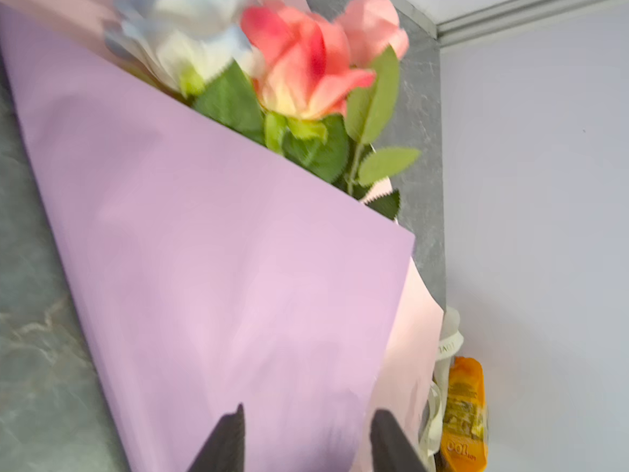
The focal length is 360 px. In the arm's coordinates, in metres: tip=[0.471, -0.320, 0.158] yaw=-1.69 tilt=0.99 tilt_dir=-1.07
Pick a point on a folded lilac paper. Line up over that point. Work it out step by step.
Folded lilac paper: at (213, 274)
Where the gripper would land: (89, 351)
Gap right in the picture ≈ 0.040 m
Gap up in the picture ≈ 0.033 m
Picture right, in the arm's axes = (cos(yaw), sin(yaw)) = (cos(-1.69), sin(-1.69)) = (-0.119, -0.993)
Picture up, in the arm's axes = (-sin(yaw), cos(yaw)) = (0.993, -0.119)
Move = gap right × picture right + gap up × picture up = 0.040 × (-0.119, -0.993) + 0.033 × (0.993, -0.119) = (0.028, -0.044) m
New position = tip + move = (0.471, -0.320) + (0.028, -0.044) = (0.499, -0.364) m
Distance to move = √(0.028² + (-0.044)²) = 0.052 m
Lined up to begin with (within 0.02 m)? 0.052 ≥ 0.02, so no
